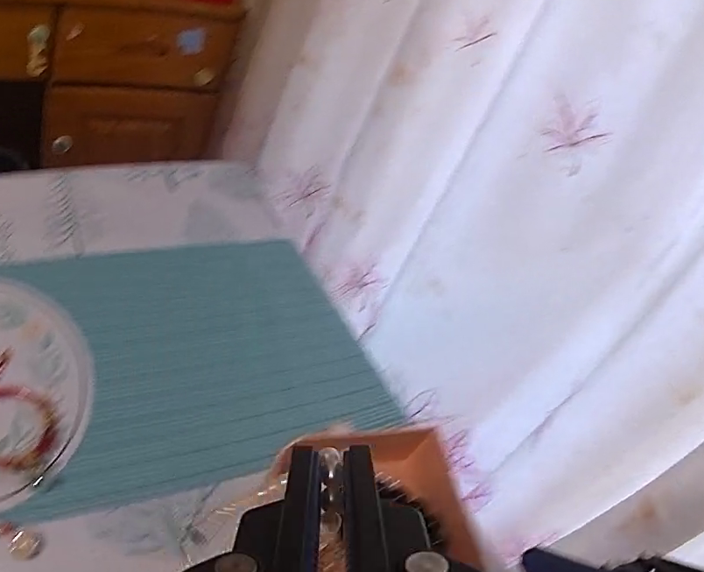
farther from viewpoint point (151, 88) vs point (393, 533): point (151, 88)
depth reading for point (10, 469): 28 cm
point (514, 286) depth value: 49 cm
